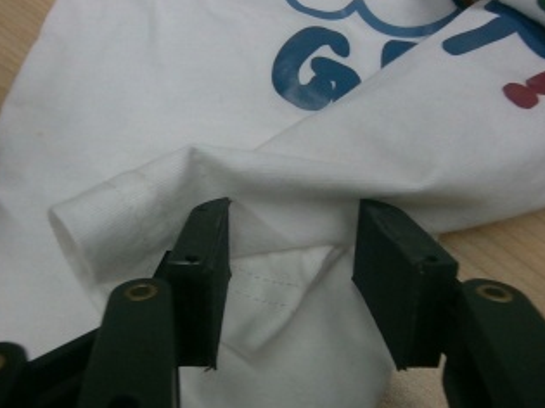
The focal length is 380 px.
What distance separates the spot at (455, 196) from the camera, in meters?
Close to 0.094 m.
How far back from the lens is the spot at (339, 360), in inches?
4.3 in.
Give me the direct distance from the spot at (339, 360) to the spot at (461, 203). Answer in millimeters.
About 55 mm apart.
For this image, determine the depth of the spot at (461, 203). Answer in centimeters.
Depth: 9.6 cm.
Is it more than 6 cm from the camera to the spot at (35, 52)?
yes
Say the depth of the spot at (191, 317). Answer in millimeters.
Depth: 69 mm.
